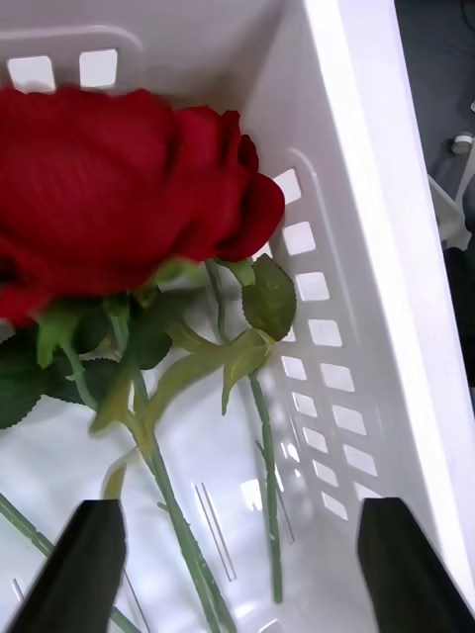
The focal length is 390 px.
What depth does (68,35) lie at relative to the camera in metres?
0.13

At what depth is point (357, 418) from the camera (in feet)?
0.66

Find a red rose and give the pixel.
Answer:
(120, 188)

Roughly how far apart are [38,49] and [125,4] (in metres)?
0.03

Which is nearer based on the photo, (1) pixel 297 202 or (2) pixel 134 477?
(1) pixel 297 202

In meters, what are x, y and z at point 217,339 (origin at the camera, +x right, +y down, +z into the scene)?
(-0.010, 0.014, 0.243)

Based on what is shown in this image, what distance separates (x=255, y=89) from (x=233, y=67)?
14mm

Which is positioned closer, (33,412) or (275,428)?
(33,412)

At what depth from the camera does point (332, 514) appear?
0.845 feet

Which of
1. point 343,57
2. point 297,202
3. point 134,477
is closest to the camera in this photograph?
point 343,57

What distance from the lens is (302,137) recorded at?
16.8 centimetres

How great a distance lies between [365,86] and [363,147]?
6.95 inches

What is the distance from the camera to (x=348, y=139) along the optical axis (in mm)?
153

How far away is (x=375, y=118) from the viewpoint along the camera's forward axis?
29.4cm

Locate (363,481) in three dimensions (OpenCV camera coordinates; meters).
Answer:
(0.074, 0.092, 0.218)

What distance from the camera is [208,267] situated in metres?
0.24

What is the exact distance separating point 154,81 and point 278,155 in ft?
0.21

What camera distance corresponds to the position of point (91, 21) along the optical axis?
0.13m
